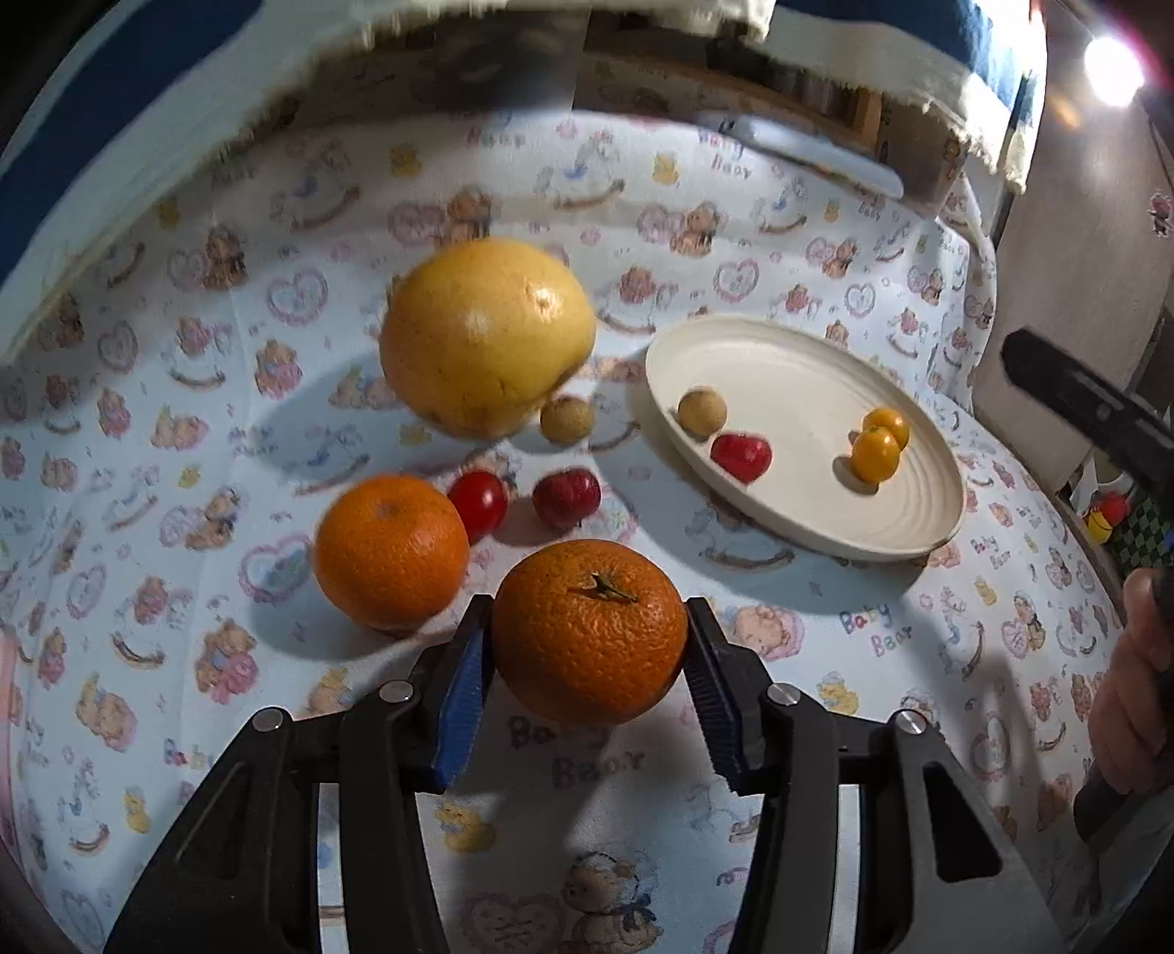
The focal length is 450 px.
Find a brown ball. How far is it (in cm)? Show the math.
Pixel: (567, 419)
Edges: (539, 420), (595, 420)
Span in pixels = 595 - 539 = 56 px
Real span ≈ 2.5 cm
Distance = focal length * real span / span in pixels = 450 * 2.5 / 56 = 20.1 cm
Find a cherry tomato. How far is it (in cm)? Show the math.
Pixel: (478, 503)
Edges: (468, 471), (495, 529)
Span in pixels = sqrt((495 - 468)^2 + (529 - 471)^2) = 64 px
Real span ≈ 2.4 cm
Distance = focal length * real span / span in pixels = 450 * 2.4 / 64 = 16.9 cm
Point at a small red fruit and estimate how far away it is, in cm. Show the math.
Pixel: (566, 500)
Edges: (535, 513), (598, 482)
Span in pixels = sqrt((598 - 535)^2 + (513 - 482)^2) = 70 px
Real span ≈ 2.6 cm
Distance = focal length * real span / span in pixels = 450 * 2.6 / 70 = 16.7 cm
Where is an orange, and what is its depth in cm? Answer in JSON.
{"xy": [591, 632], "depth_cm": 9.3}
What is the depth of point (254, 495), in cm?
16.8
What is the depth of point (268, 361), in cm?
20.0
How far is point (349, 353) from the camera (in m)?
0.22
